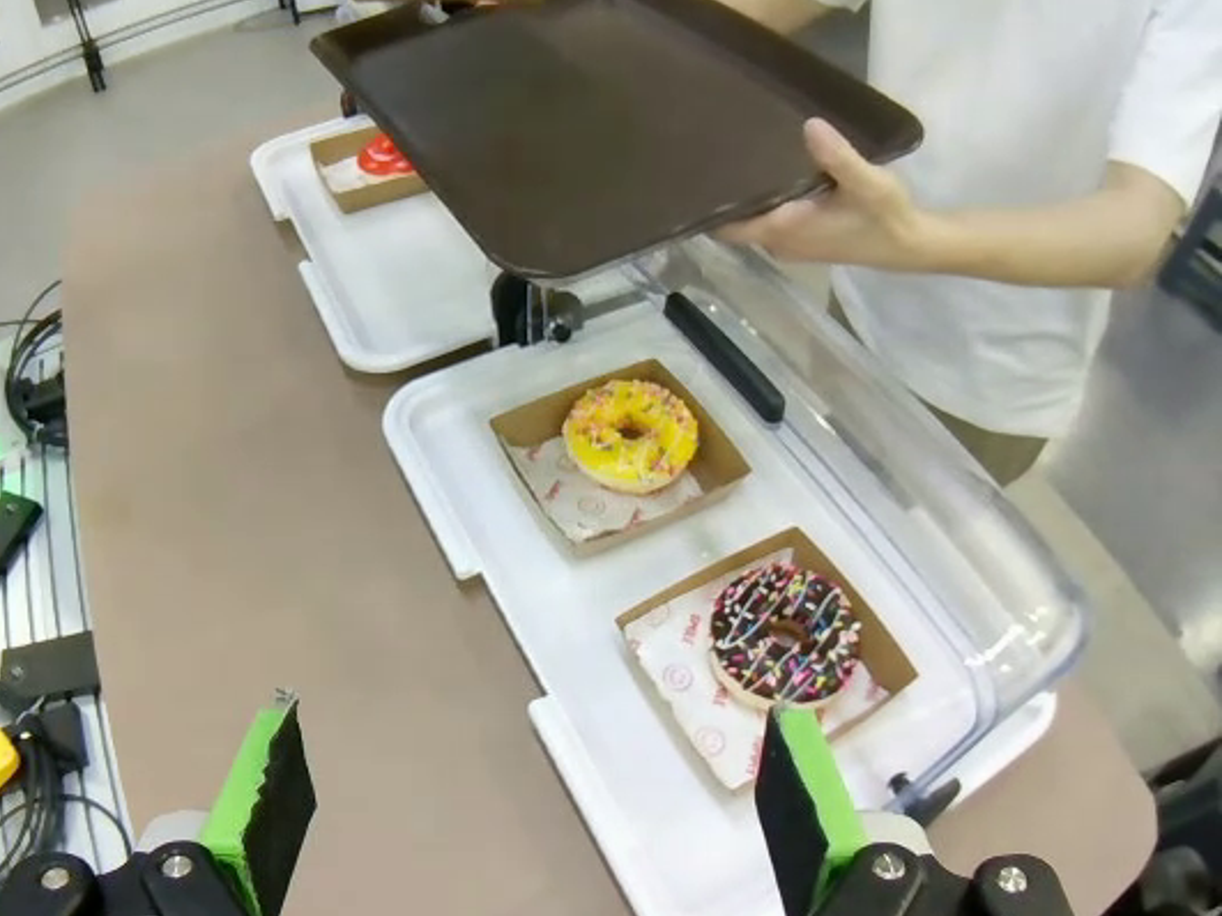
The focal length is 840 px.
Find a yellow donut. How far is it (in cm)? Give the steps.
Position in the image: (631, 431)
Opposite edges: (579, 401), (682, 470)
Size in the image = √((682 − 579)² + (470 − 401)²) = 124 px
Physical size ≈ 9.0 cm
Depth = focal length × physical size / size in the image = 840 × 9.0 / 124 = 61.0 cm
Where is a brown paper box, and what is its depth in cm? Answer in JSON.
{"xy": [528, 424], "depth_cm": 60.8}
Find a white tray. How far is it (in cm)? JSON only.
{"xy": [677, 838], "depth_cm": 42.9}
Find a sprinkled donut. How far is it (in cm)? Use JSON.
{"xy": [785, 631], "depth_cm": 46.4}
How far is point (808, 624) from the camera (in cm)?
46.4
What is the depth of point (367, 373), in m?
0.68
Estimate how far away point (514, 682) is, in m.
0.50
